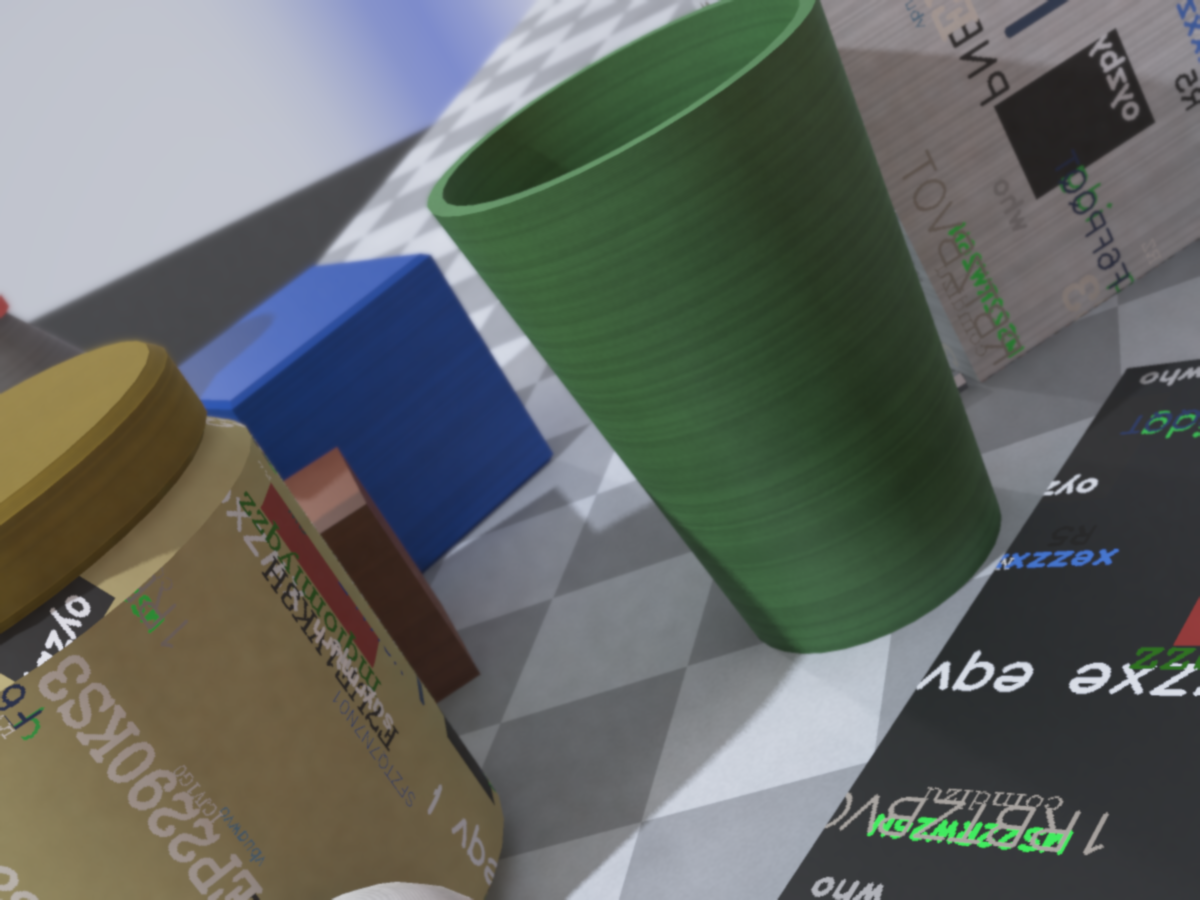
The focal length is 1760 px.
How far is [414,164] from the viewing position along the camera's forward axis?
86.0 centimetres

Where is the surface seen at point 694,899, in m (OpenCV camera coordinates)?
(0.014, 0.068, 0.266)

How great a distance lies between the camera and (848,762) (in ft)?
0.905

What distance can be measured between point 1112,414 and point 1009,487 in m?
0.025

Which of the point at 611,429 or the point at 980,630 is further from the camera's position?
the point at 611,429

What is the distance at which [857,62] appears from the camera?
13.19 inches

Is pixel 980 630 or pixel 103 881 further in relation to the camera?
pixel 980 630

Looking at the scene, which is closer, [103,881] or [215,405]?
[103,881]

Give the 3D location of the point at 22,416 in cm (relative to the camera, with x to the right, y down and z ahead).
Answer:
(-9.2, -0.5, 27.9)

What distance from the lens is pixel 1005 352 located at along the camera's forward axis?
1.181ft

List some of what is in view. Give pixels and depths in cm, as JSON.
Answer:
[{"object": "cube", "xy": [378, 395], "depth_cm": 41.5}]

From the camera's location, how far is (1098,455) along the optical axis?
29.7 centimetres

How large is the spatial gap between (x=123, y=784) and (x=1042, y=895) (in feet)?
0.409

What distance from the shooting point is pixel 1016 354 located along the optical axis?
1.184 ft

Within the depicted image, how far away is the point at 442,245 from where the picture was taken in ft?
2.273

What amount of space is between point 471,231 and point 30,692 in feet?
0.311

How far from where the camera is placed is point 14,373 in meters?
0.383
